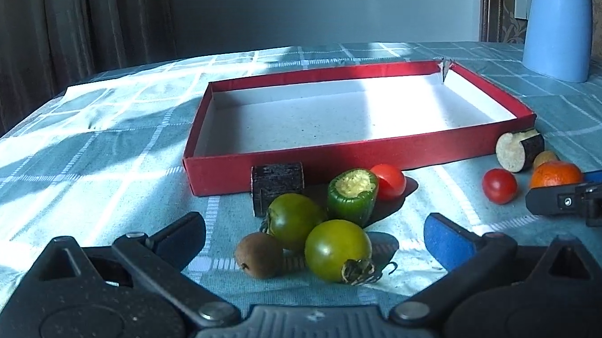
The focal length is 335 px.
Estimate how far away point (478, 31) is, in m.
1.024
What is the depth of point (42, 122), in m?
0.407
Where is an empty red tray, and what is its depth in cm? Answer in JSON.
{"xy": [370, 151], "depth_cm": 24.5}
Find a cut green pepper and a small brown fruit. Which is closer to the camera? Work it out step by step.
Cut green pepper: pixel (351, 194), depth: about 20.2 cm
Small brown fruit: pixel (258, 255), depth: about 16.4 cm
Comparison: 16.4 < 20.2
Closer to the camera: small brown fruit
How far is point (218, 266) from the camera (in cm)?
17.9
